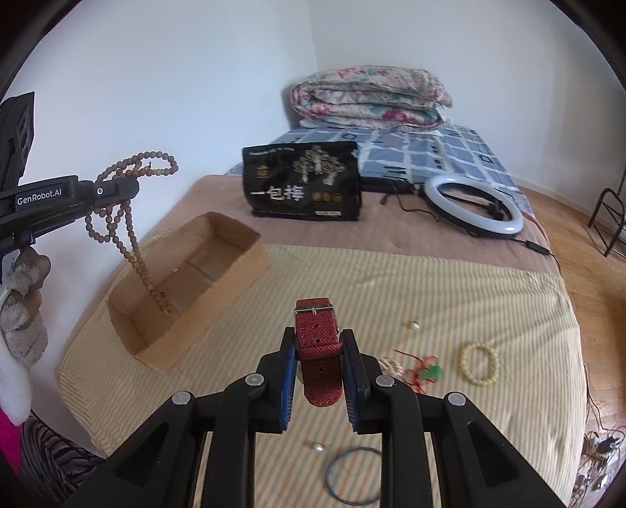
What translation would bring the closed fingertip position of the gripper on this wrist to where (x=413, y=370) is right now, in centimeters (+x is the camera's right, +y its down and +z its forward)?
(11.5, 8.0, 12.0)

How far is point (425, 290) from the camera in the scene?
32.2 cm

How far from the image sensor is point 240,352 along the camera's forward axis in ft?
0.95

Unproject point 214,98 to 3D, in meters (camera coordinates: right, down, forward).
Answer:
(-0.336, -0.583, 0.606)

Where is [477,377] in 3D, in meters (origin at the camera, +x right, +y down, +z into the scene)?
(0.199, 0.129, 0.223)

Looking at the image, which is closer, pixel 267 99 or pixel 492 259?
pixel 492 259

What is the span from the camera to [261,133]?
0.90 meters

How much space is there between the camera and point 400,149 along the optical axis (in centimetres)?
76.1

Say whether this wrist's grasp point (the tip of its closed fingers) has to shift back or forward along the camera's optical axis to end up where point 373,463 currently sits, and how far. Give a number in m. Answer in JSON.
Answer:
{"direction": "forward", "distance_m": 0.055}

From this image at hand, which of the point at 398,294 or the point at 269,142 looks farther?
the point at 269,142

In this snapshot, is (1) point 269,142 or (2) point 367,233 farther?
(1) point 269,142

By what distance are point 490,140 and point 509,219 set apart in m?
1.22

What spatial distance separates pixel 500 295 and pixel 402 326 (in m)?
0.18

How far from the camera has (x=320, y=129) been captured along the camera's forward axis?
1.00 metres

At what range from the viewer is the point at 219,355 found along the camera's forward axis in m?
0.29

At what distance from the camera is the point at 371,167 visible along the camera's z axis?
658mm

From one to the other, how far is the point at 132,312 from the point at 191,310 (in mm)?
192

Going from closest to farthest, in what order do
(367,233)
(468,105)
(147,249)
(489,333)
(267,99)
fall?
(489,333) → (367,233) → (147,249) → (267,99) → (468,105)

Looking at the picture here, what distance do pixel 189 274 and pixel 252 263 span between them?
0.14 m

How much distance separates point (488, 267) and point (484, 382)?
0.20m

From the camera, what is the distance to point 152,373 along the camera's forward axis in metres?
0.27

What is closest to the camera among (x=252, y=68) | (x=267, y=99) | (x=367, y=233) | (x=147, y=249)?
(x=367, y=233)

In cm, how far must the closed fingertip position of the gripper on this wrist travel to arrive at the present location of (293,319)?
19.3

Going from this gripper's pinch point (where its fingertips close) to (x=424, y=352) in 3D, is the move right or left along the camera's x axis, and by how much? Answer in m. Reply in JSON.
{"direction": "right", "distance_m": 0.133}

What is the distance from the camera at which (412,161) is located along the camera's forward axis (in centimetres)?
67.8

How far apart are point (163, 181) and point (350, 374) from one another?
2.313 ft

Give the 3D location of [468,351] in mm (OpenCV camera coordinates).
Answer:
(195, 101, 248)
